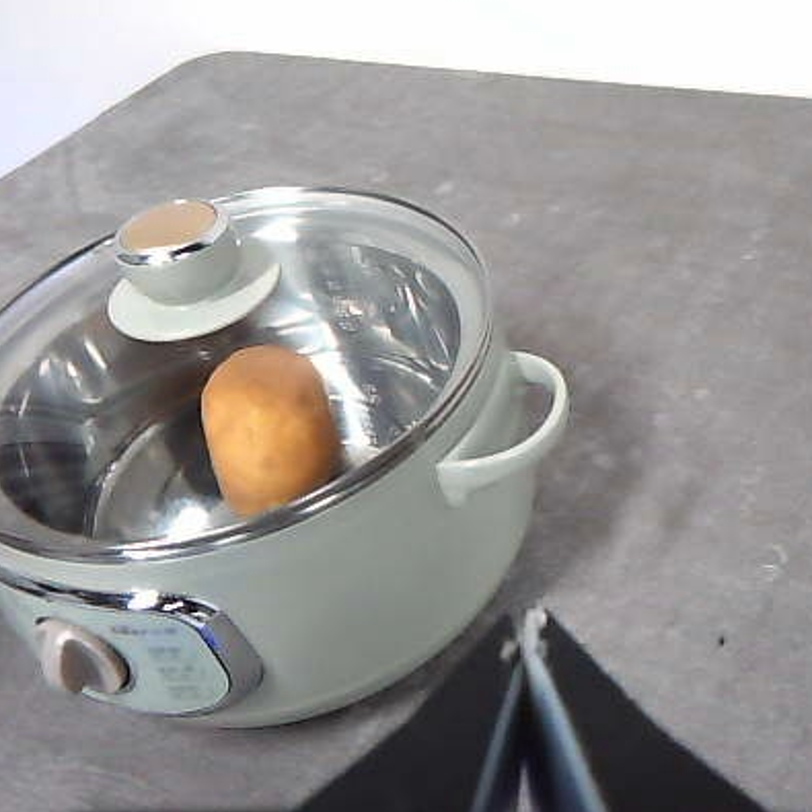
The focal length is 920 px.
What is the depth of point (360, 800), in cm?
8.0
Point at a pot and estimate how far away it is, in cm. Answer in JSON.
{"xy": [155, 603], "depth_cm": 33.3}
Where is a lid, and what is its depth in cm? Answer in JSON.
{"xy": [68, 449], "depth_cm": 44.0}
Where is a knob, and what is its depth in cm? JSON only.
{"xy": [79, 660], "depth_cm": 34.9}
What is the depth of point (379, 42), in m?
0.938
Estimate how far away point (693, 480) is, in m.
0.491
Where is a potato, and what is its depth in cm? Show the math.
Pixel: (270, 430)
Edges: (208, 445), (327, 405)
Size in pixels = sqrt((327 - 208)^2 + (445 - 405)^2) = 126 px
Actual size ≈ 5.6 cm
Depth = focal length * actual size / size in pixels = 920 * 5.6 / 126 = 40.9 cm
